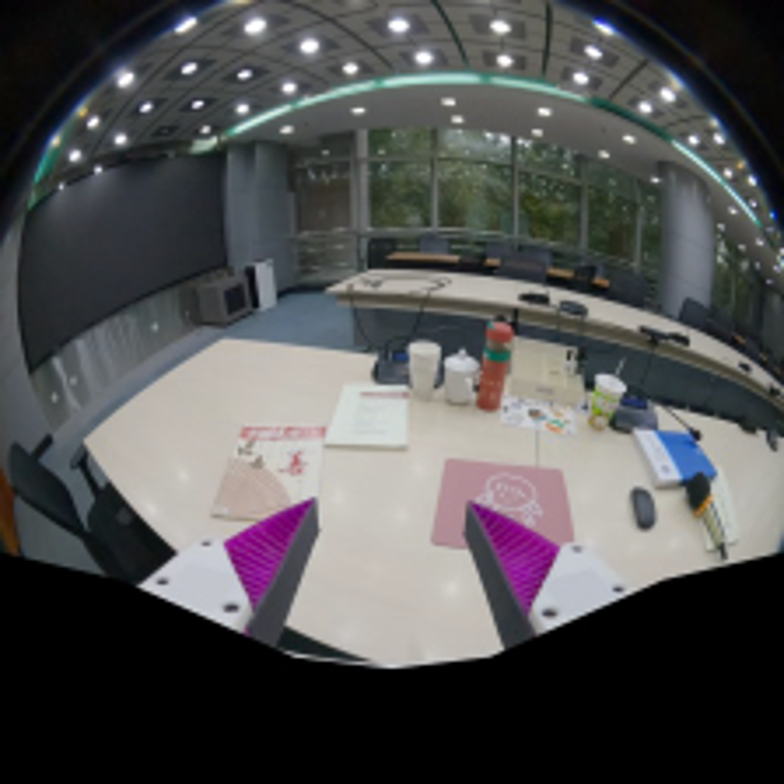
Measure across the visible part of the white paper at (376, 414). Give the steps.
Real size ≈ 18.0 cm
Opposite edges: (334, 414), (407, 414)
Apparent size = 407 - 334 = 73 px
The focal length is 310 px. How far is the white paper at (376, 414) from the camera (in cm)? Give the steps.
Distance = focal length · real size / apparent size = 310 · 18.0 / 73 = 76.4 cm
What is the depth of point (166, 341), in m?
3.210
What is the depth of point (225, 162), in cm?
302.8
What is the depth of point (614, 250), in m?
3.842
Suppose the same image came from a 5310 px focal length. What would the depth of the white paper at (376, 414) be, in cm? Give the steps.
Distance = focal length · real size / apparent size = 5310 · 18.0 / 73 = 1309.3 cm
